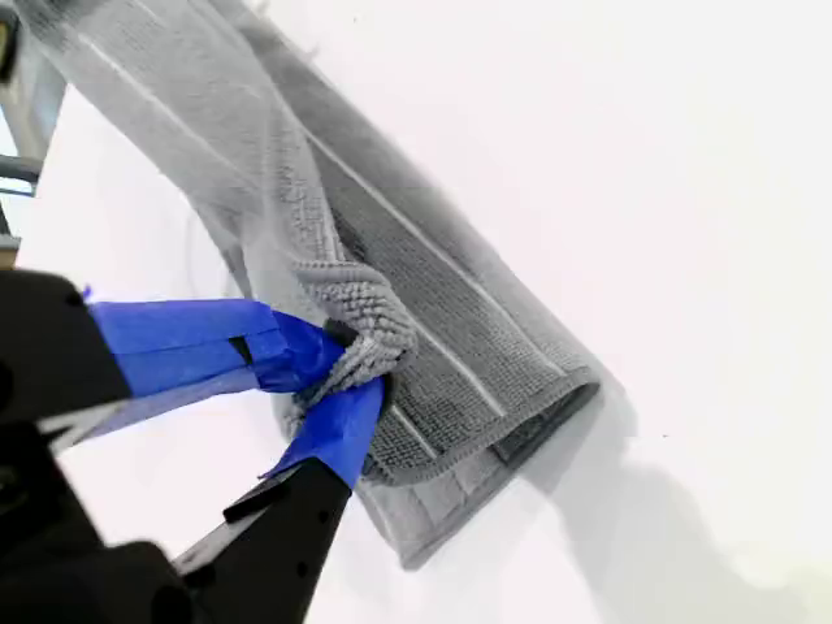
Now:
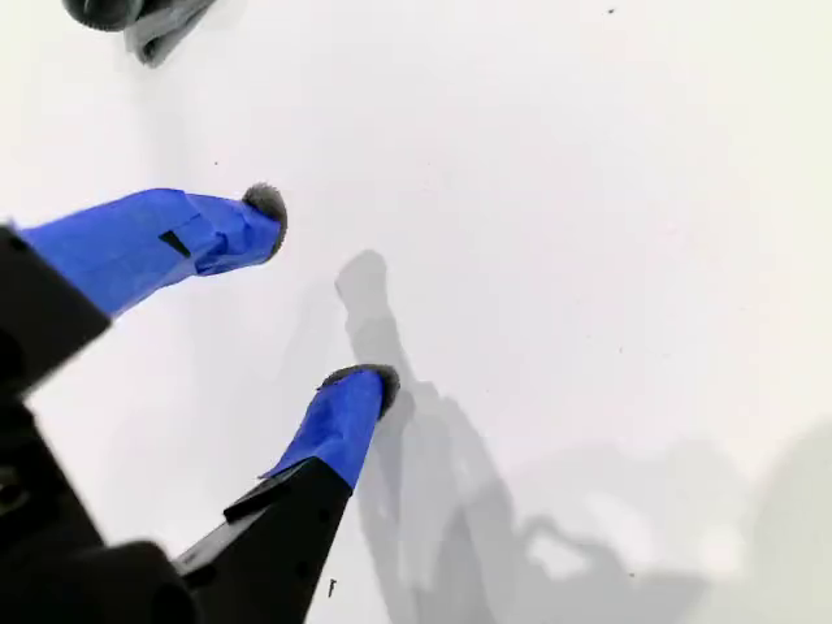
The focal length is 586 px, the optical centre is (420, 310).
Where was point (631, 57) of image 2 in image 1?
[652, 444]
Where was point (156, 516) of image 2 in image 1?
out of view
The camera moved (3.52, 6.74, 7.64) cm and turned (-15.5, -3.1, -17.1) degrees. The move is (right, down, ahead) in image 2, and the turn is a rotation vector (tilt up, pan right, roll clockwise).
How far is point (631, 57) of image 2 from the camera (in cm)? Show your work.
In image 1: (652, 444)
Lens distortion: small
Corrected for the turn = (652, 444) rotated by (15.5, 3.1, 17.1) degrees = (653, 352)
Parallax in y = 352 - 57 = 295 px
Pixels from centre = 352 - 310 = 42 px
Depth = (focal length * move down - pixels from centre * move ahead) / parallax = (586 * 6.74 - 42 * 7.64) / 295 = (3949.64 - 320.88) / 295 = 3628.76 / 295 = 12.3 cm
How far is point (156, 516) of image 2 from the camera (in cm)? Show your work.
In image 1: out of view, so can't triangulate
Estimated depth: about 20.7 cm
